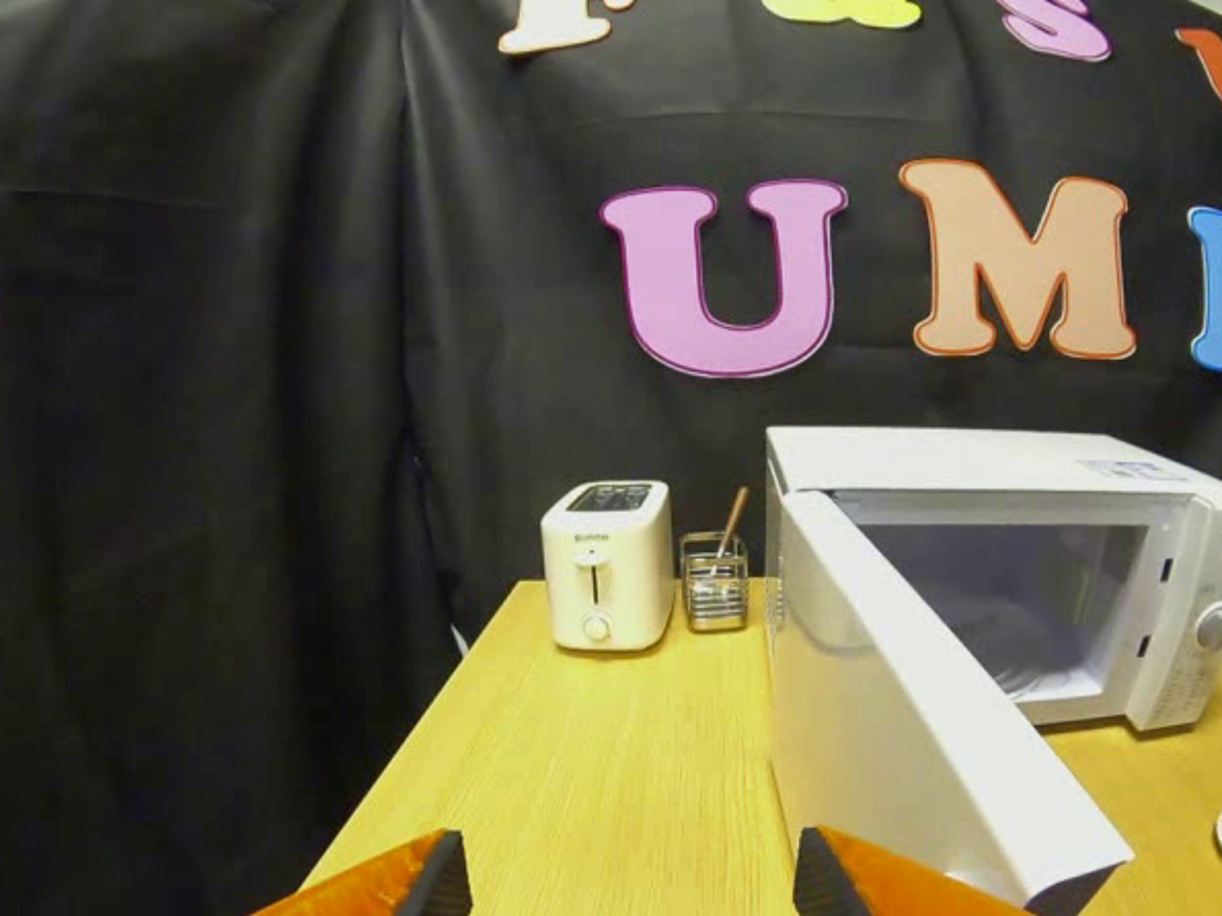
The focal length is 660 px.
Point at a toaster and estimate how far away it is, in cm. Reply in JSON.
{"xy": [604, 565], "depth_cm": 64.4}
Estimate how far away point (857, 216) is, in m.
0.68
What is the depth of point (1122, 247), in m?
0.60
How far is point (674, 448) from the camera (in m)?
0.86
